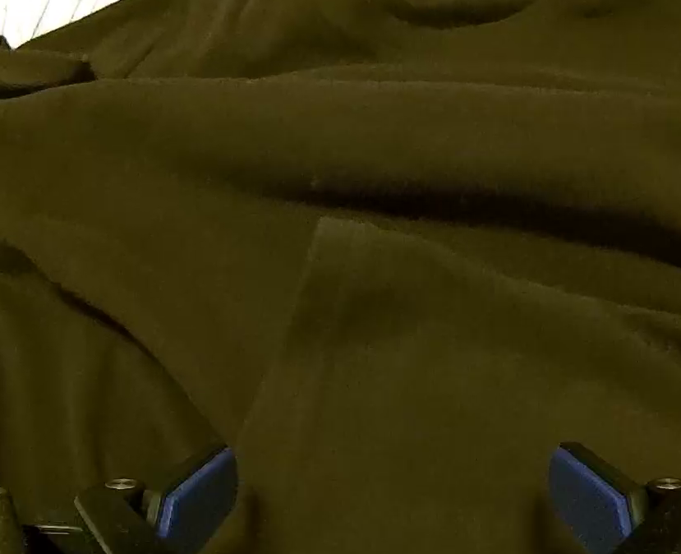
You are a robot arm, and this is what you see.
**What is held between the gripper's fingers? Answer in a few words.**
Nothing, the fingers are apart

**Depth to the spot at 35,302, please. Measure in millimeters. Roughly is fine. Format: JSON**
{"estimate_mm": 195}

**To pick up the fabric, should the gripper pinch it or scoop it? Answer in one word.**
Pinch

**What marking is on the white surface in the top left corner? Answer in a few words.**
Thin dark lines

